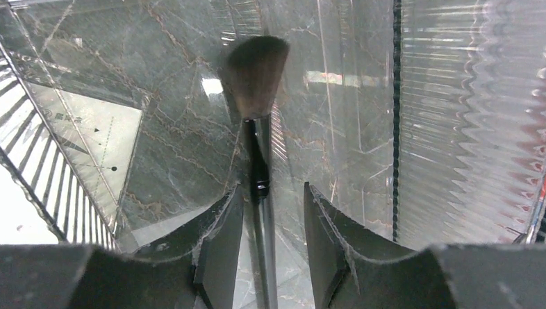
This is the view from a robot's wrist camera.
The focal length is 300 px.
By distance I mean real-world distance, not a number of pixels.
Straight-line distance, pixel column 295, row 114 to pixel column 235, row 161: 41 millimeters.
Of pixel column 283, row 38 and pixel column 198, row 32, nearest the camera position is pixel column 198, row 32.
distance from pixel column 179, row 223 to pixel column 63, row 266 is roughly 120 millimeters
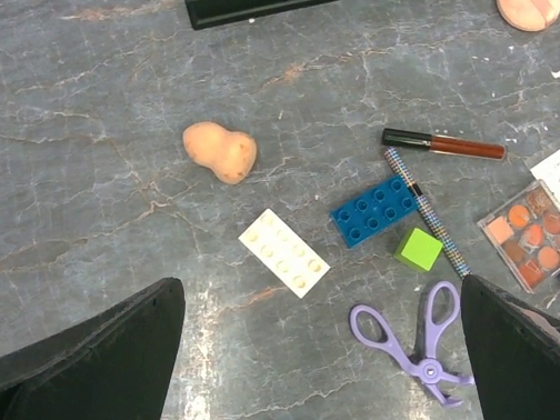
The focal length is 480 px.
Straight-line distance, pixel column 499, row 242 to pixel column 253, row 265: 195 millimeters.
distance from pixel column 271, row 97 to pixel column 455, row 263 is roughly 197 millimeters
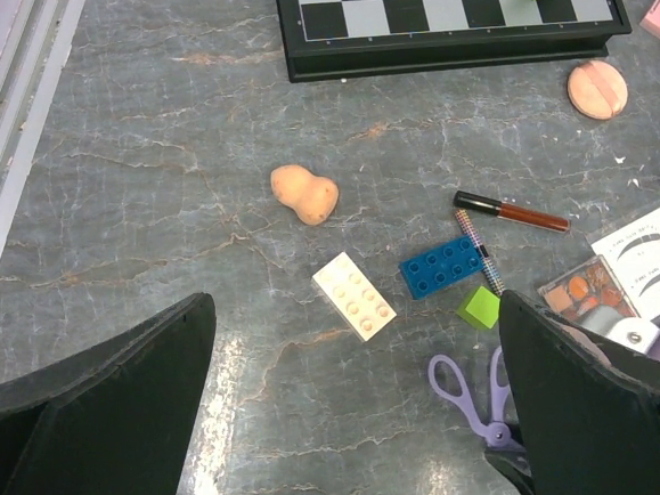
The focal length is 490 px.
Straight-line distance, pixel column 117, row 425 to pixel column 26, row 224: 356 millimeters.
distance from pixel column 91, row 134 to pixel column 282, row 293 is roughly 202 millimeters
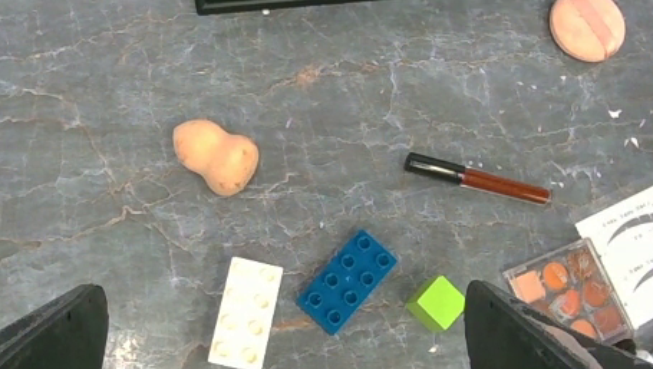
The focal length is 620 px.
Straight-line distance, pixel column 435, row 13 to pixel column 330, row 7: 78 millimeters.
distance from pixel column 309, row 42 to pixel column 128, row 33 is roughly 123 millimeters
